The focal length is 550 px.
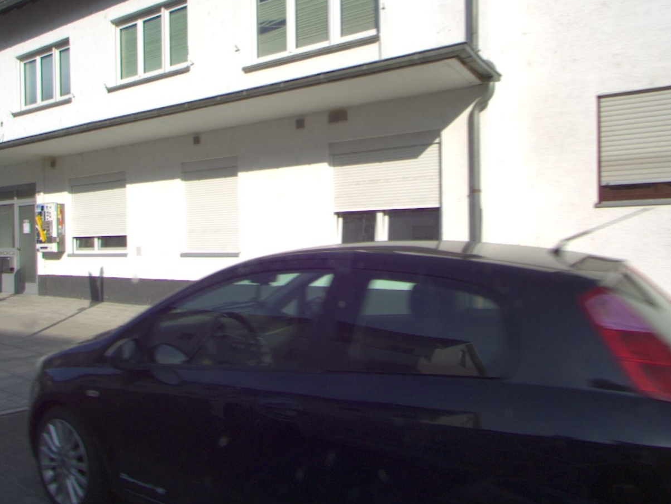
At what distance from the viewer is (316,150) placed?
329 inches

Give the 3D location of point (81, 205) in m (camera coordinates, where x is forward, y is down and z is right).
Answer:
(11.54, -0.97, -5.48)

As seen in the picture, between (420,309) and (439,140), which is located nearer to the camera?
(420,309)

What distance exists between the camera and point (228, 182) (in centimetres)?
941

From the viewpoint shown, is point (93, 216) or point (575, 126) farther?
point (93, 216)

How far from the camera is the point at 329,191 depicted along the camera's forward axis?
835 cm

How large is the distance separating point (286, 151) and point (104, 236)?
16.4ft

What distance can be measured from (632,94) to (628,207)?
1.31 metres

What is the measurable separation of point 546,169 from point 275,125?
4102 mm

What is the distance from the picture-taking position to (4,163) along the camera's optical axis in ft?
41.3

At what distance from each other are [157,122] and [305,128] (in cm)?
249

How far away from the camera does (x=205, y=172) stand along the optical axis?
9662mm

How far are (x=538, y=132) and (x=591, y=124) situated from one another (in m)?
0.62

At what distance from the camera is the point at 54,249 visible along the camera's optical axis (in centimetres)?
1149

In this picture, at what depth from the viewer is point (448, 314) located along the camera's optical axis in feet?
10.6

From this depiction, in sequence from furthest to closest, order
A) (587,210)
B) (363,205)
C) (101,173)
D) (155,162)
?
(101,173) > (155,162) > (363,205) > (587,210)

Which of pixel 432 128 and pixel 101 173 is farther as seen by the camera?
pixel 101 173

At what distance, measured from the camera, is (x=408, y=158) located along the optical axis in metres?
7.72

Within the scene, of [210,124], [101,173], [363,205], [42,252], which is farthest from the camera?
[42,252]

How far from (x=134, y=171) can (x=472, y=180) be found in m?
6.67

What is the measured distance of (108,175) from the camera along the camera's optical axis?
1104cm

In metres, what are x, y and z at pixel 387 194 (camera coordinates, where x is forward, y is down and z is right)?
(7.93, -0.78, 0.74)

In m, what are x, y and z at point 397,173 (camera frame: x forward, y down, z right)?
(7.81, -1.07, 0.87)
